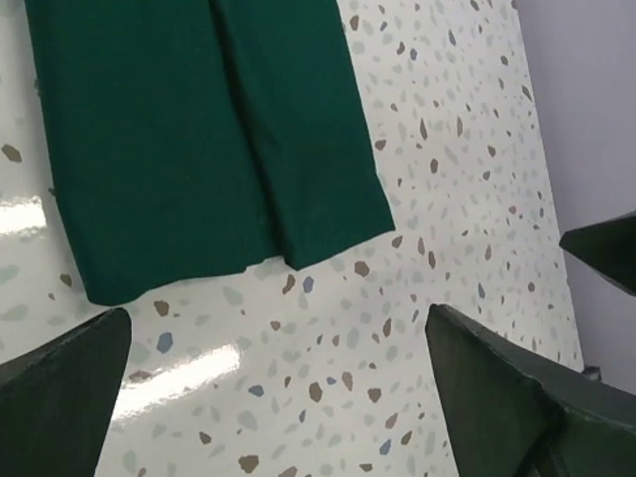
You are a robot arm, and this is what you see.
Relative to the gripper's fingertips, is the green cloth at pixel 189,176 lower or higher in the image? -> Higher.
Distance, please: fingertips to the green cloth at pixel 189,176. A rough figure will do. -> Roughly 25 cm.
